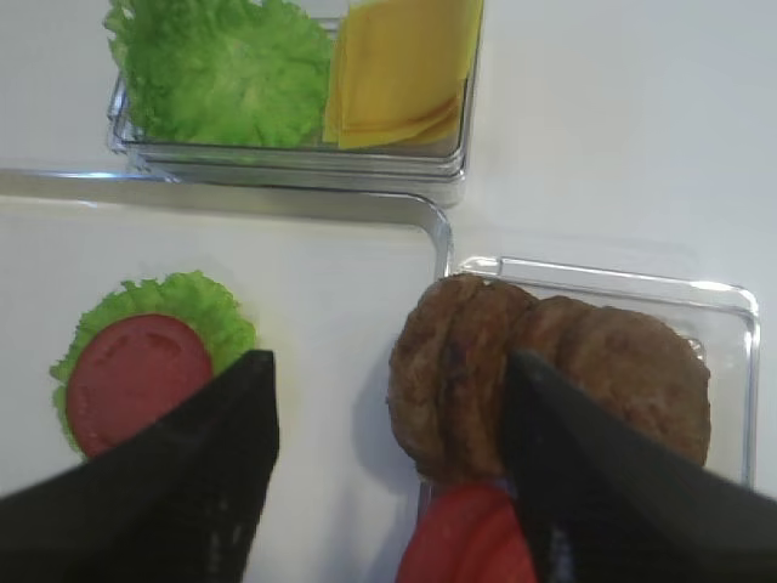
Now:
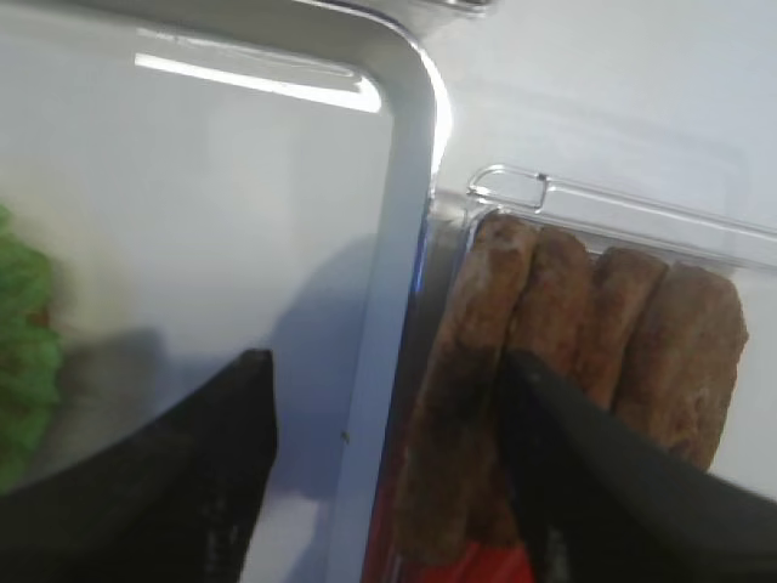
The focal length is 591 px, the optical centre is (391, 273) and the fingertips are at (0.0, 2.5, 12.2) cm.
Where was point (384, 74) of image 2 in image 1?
[427, 227]
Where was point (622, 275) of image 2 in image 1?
[548, 307]
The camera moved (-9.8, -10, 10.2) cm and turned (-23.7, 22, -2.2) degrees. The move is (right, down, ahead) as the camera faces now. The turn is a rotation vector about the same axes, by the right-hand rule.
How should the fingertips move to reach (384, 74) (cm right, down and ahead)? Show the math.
Same point in image 1: (427, 227)
Lens distortion: small
With the camera's turn undone = (427, 227) rotated by (23.7, -22, 2.2) degrees = (186, -61)
Disparity in x = 186 - 384 = -198 px
Pixels from centre = 186 - 391 = -205 px
Depth = (focal length · move right - pixels from centre · move ahead) / disparity = (591 · (-9.8) - (-205) · 10.2) / (-198) = (-5791.8 - (-2091)) / (-198) = -3700.8 / (-198) = 18.7 cm
Right of the camera = (x - centre x) · depth / focal length = (384 - 391) · 18.7 / 591 = -0.2 cm
Down from the camera = (y - centre y) · depth / focal length = (74 - 273) · 18.7 / 591 = -6.3 cm
Offset = (right, down, depth) - fingertips = (-0.2, -6.3, 18.7) - (0.0, 2.5, 12.2) = (-0.2, -8.8, 6.5) cm
Would closing now pinch that exact spot? no
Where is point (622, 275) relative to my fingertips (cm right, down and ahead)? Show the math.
Same point in image 1: (548, 307)
Lens distortion: small
With the camera's turn undone = (548, 307) rotated by (23.7, -22, 2.2) degrees = (320, 54)
Disparity in x = 320 - 622 = -302 px
Pixels from centre = 320 - 391 = -71 px
Depth = (focal length · move right - pixels from centre · move ahead) / disparity = (591 · (-9.8) - (-71) · 10.2) / (-302) = (-5791.8 - (-724.2)) / (-302) = -5067.6 / (-302) = 16.8 cm
Right of the camera = (x - centre x) · depth / focal length = (622 - 391) · 16.8 / 591 = 6.6 cm
Down from the camera = (y - centre y) · depth / focal length = (275 - 273) · 16.8 / 591 = 0.1 cm
Offset = (right, down, depth) - fingertips = (6.6, 0.1, 16.8) - (0.0, 2.5, 12.2) = (6.6, -2.4, 4.6) cm
Would closing now pinch that exact spot? no
